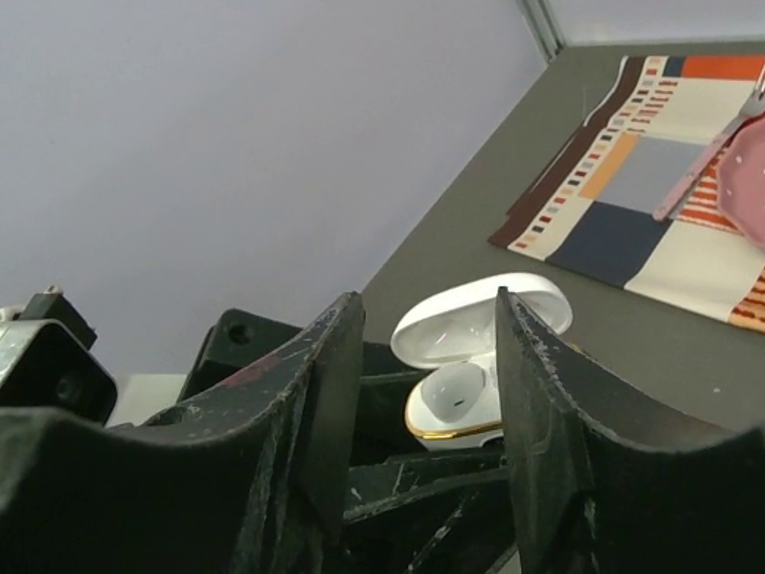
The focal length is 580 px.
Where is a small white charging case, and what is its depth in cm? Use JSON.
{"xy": [447, 335], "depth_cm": 16.9}
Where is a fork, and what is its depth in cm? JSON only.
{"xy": [759, 100], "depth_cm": 57.7}
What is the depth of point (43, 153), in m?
0.505
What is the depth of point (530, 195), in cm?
65.7
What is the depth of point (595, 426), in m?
0.068
